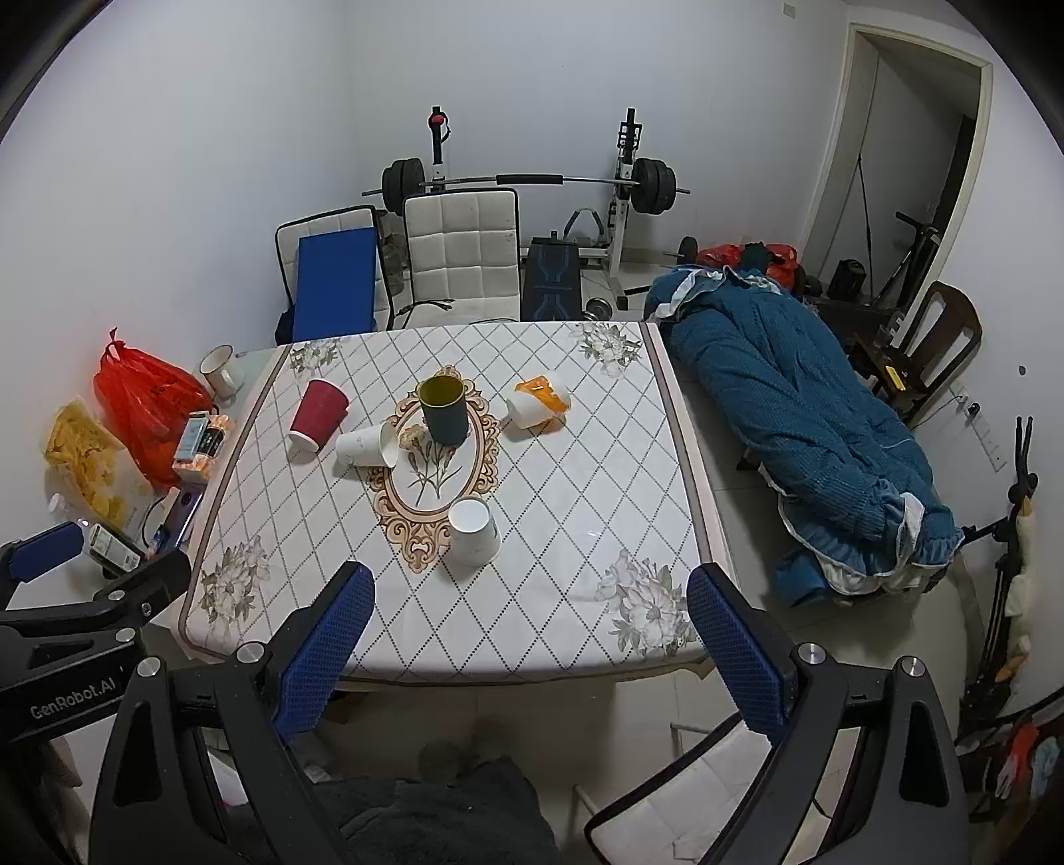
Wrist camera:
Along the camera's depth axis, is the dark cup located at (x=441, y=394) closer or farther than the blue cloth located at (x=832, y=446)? Closer.
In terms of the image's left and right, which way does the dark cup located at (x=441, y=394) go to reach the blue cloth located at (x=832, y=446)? Right.
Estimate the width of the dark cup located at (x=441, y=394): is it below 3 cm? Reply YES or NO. NO.
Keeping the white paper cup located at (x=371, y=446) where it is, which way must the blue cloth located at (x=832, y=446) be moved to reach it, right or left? Left.
